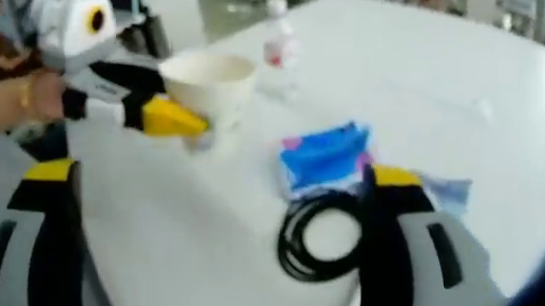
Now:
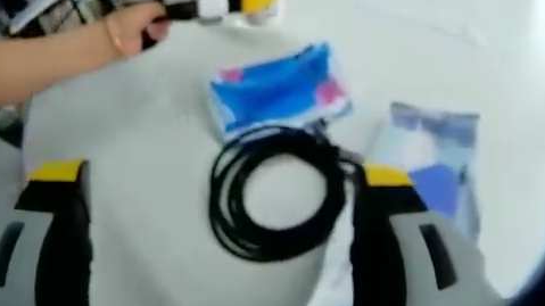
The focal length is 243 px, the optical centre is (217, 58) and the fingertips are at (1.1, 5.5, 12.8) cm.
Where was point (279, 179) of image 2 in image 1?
[328, 225]
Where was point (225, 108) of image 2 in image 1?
[289, 171]
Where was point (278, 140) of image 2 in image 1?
[328, 199]
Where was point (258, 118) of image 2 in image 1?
[314, 181]
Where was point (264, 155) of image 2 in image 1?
[318, 209]
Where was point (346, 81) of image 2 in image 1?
[378, 154]
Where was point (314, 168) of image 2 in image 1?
[353, 218]
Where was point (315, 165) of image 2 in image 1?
[354, 216]
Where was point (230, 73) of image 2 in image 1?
[290, 142]
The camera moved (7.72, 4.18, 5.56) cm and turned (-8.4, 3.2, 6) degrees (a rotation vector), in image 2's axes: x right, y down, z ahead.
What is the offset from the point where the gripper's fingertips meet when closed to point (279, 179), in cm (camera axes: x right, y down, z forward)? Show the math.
Match in image 1: (328, 225)
Lens distortion: too large to triangulate
Depth ≈ 17.5 cm
Right of the camera ≈ 5.0 cm
Down from the camera ≈ 9.8 cm
Offset = (right, down, depth) - fingertips = (5.0, 9.8, 17.5) - (1.1, 5.5, 12.8) = (3.9, 4.3, 4.7) cm
Would closing now pinch that exact spot? no
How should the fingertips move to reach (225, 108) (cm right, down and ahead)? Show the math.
Match in image 1: (289, 171)
Lens distortion: too large to triangulate
Depth ≈ 22.7 cm
Right of the camera = (x - centre x) · depth / focal length = (225 - 217) · 22.7 / 243 = 0.7 cm
Down from the camera = (y - centre y) · depth / focal length = (108 - 58) · 22.7 / 243 = 4.7 cm
Offset = (right, down, depth) - fingertips = (0.7, 4.7, 22.7) - (1.1, 5.5, 12.8) = (-0.4, -0.8, 9.9) cm
Would closing now pinch that exact spot? no
